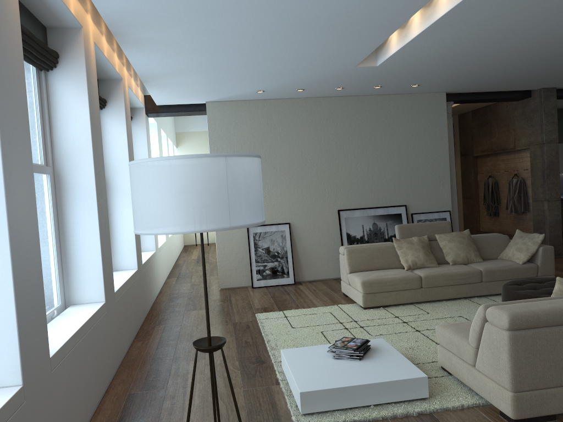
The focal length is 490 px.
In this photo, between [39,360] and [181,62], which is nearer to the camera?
[39,360]

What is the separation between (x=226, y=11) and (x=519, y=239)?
15.8 feet

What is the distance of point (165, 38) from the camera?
14.8 feet

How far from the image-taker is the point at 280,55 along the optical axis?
532 cm

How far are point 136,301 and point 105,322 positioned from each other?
162cm

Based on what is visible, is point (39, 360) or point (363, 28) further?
point (363, 28)

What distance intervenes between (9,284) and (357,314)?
412cm

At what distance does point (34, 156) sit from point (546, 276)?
5958 mm

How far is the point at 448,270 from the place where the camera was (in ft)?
20.1

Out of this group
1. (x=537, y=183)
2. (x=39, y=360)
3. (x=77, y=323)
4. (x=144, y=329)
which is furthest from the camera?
(x=537, y=183)

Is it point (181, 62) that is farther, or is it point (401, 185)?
point (401, 185)

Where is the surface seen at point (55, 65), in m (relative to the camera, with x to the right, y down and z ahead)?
(-1.87, -1.20, 4.04)

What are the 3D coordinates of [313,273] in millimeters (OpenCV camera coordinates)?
(521, 1037, 8034)

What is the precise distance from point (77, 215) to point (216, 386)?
2.11 metres

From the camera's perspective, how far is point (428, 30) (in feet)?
15.7

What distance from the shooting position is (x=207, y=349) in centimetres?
258

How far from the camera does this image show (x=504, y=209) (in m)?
10.0

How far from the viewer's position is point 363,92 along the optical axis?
781 cm

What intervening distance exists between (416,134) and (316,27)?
13.9ft

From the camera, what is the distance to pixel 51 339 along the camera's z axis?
3.11 meters

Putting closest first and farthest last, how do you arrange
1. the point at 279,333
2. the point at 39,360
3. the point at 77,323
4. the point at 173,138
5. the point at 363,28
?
1. the point at 39,360
2. the point at 77,323
3. the point at 363,28
4. the point at 279,333
5. the point at 173,138

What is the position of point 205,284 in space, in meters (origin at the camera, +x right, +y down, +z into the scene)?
(-0.41, 0.40, 2.64)

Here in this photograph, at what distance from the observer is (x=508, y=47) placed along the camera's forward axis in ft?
18.5
